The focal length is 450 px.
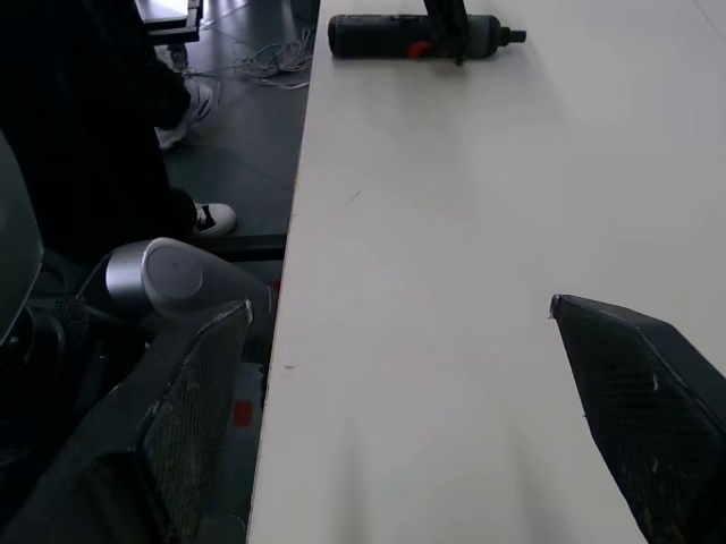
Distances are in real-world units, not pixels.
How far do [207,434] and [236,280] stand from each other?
407mm

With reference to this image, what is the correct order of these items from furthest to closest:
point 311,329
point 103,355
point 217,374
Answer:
point 103,355 > point 311,329 > point 217,374

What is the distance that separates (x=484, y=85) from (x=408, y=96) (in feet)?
0.211

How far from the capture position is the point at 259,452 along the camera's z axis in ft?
0.707

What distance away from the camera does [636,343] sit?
0.073m

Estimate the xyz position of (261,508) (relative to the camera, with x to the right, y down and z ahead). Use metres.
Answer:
(-0.044, 0.108, 0.202)

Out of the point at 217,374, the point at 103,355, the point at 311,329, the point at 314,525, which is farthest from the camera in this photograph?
the point at 103,355

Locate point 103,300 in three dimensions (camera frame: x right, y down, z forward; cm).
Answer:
(-21.4, 2.4, 37.2)

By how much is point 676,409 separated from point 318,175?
27.8cm

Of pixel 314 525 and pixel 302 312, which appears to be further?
pixel 302 312

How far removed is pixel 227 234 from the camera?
1.112 m

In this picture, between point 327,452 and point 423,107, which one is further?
point 423,107

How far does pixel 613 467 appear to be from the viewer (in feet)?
0.260

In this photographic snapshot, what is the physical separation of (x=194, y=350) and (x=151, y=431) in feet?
0.054

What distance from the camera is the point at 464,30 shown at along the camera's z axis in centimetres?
35.2

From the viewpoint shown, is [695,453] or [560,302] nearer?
[695,453]

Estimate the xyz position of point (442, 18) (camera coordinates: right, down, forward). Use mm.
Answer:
(65, -197, 343)

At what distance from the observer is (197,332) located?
3.04 inches

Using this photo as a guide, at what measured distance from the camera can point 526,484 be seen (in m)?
0.183

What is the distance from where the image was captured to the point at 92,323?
0.353 meters

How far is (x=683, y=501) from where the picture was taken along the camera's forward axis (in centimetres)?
6.2

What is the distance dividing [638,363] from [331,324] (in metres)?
0.190

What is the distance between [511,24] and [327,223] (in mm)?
284
